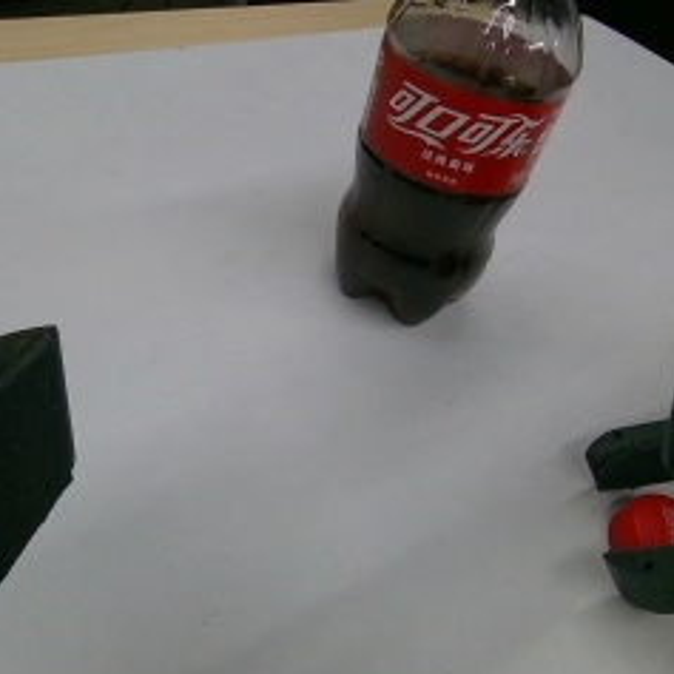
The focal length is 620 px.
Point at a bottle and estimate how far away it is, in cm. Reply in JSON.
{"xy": [479, 61], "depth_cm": 17.5}
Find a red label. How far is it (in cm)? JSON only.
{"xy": [459, 137], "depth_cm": 18.6}
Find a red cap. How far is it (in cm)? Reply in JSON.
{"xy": [655, 521], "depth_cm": 19.2}
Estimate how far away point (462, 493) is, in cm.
20.4
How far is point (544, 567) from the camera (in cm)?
19.2
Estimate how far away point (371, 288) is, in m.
0.25
